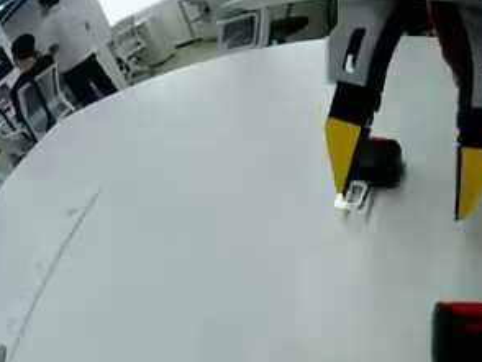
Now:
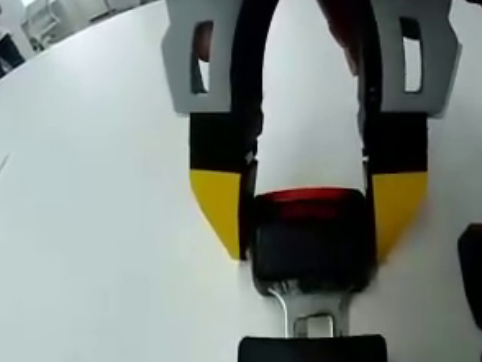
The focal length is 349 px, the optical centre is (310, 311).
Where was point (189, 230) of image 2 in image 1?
[242, 284]
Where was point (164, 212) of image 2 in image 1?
[226, 267]
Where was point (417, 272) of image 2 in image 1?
[402, 335]
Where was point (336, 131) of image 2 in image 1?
[364, 213]
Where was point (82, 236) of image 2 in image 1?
[162, 276]
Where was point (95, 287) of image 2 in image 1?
[169, 316]
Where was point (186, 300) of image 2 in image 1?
[232, 336]
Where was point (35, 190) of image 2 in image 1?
[125, 229]
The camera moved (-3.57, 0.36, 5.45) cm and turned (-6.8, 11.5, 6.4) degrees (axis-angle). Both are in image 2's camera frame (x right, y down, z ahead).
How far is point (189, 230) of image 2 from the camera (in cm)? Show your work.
Match in image 1: (242, 284)
Lens distortion: too large to triangulate
Depth ≈ 16.9 cm
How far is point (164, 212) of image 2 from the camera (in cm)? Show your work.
Match in image 1: (226, 267)
Lens distortion: too large to triangulate
Depth ≈ 17.5 cm
